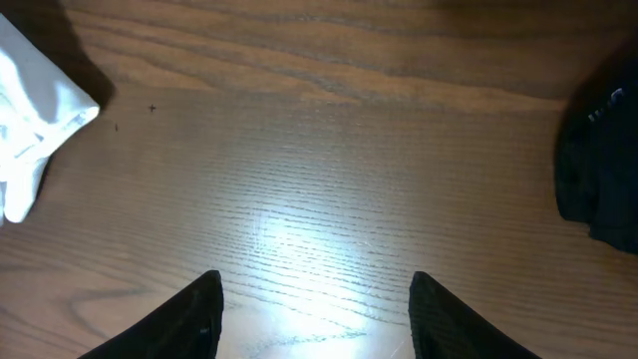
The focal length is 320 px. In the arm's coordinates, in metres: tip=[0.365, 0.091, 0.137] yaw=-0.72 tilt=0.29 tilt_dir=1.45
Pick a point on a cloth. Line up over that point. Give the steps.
Cloth: at (47, 108)
Where the gripper would land: (350, 188)
Error right in the image ≈ -0.225 m
Error up in the image ≈ 0.057 m
Image right, in the arm's axes = (cos(yaw), sin(yaw)) = (cos(-0.72), sin(-0.72)) = (0.752, -0.659)
Image up, in the arm's axes = (-sin(yaw), cos(yaw)) = (0.659, 0.752)
Move = error right × image right + error up × image up = -0.225 × (0.752, -0.659) + 0.057 × (0.659, 0.752) = (-0.132, 0.191) m
Target = tip + move = (0.365, 0.091) + (-0.132, 0.191) = (0.233, 0.282) m
Length of the move = √((-0.132)² + 0.191²) = 0.232 m
Lined up before moving (within 0.02 m)? 0.232 ≥ 0.02, so no
